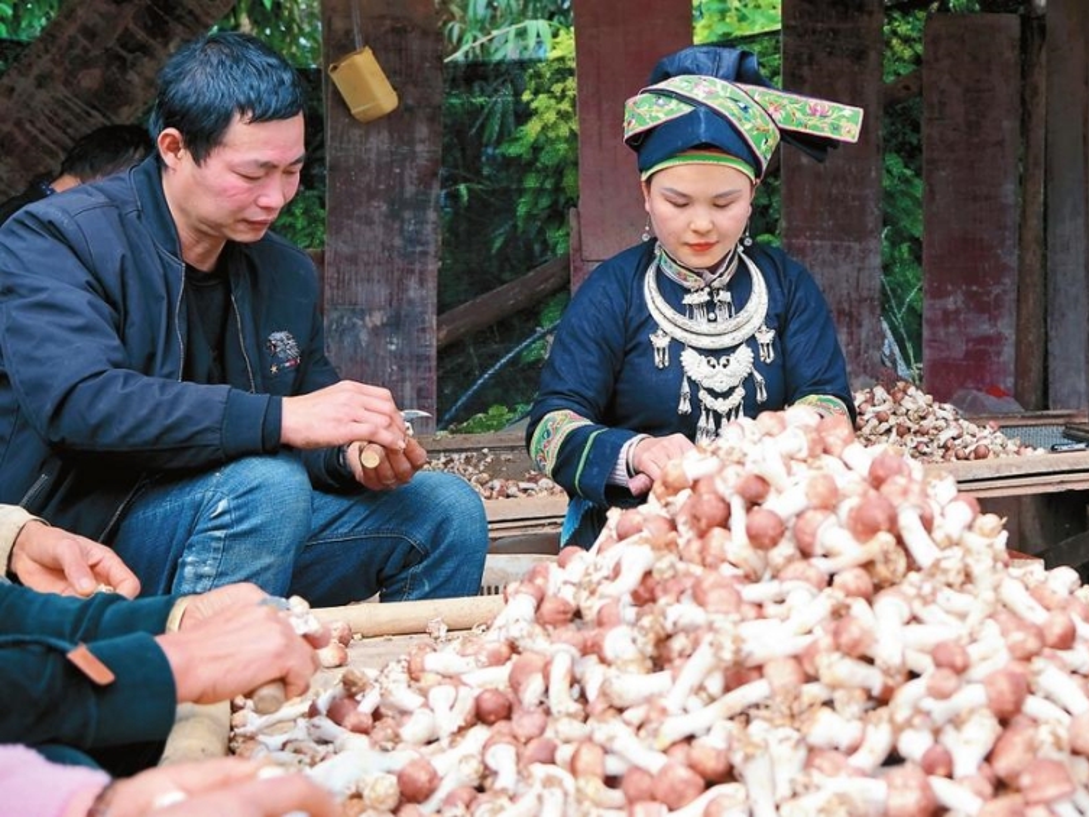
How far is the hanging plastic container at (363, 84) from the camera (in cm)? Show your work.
Edge pixels: (347, 54), (383, 117)
Physical size ≈ 25.8 cm
Apparent size = √((383 − 347)² + (117 − 54)²) = 73 px
Focal length ≈ 1330 px
Distance from the camera = focal length × physical size ÷ apparent size = 1330 × 25.8 ÷ 73 = 470.1 cm
